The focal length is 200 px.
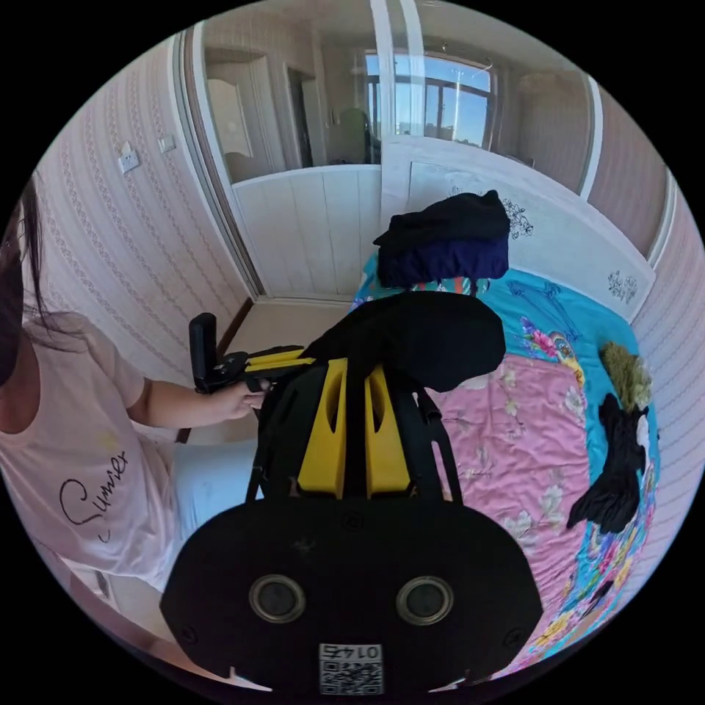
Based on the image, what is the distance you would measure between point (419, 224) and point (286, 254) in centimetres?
119.2

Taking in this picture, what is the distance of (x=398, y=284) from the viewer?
23.32 inches

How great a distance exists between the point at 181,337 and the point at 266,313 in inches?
30.33

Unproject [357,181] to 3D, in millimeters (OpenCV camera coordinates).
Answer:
(24, -934, 844)

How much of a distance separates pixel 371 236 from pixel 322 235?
0.32 m

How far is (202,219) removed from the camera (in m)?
1.01

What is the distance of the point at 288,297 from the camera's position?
1774mm

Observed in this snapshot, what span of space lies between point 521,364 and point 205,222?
2.02 metres

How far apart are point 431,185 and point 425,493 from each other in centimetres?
111.5

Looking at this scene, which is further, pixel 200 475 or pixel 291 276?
pixel 291 276

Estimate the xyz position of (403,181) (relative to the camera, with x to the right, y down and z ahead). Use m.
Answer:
(0.236, -0.821, 0.724)

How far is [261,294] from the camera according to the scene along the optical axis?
1818 mm

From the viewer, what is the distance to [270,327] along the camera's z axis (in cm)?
163.7

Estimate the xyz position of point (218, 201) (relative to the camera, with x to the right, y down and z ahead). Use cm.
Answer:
(-94.2, -110.0, 99.5)

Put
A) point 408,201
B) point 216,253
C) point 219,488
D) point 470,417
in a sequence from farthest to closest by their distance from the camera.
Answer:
point 216,253 → point 408,201 → point 470,417 → point 219,488

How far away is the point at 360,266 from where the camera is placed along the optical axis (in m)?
1.35

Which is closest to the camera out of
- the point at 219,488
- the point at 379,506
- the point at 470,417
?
the point at 379,506

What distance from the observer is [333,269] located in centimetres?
143.0

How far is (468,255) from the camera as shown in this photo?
436 millimetres

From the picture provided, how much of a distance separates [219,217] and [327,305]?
1.14 metres

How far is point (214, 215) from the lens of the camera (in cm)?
105.7

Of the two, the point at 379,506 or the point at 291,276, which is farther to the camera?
the point at 291,276

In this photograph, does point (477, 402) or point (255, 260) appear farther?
point (255, 260)
